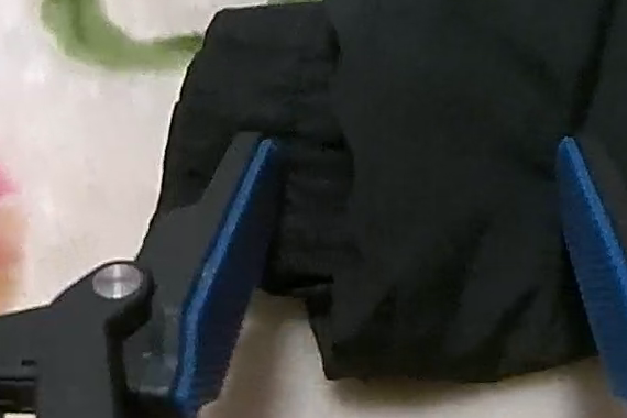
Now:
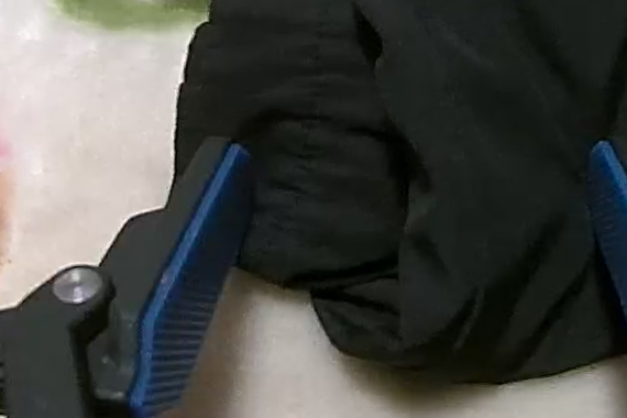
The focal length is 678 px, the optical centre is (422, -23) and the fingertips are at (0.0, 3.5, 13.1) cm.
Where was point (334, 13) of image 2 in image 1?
[314, 36]
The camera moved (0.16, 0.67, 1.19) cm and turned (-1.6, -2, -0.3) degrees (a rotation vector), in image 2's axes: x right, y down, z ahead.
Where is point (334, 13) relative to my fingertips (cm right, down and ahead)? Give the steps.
In image 1: (314, 36)
Lens distortion: small
With the camera's turn undone = (314, 36) rotated by (1.6, 2, 0.3) degrees = (338, 16)
Parallax in x = 338 - 334 = 4 px, too small to triangulate
Estimated depth: about 13.8 cm
Right of the camera = (x - centre x) * depth / focal length = (334 - 422) * 13.8 / 678 = -1.8 cm
Down from the camera = (y - centre y) * depth / focal length = (13 - (-23)) * 13.8 / 678 = 0.7 cm
From the fingertips = (right, down, depth) - fingertips = (-1.8, 0.7, 13.8) - (0.0, 3.5, 13.1) = (-1.8, -2.8, 0.7) cm
Between the fingers? no
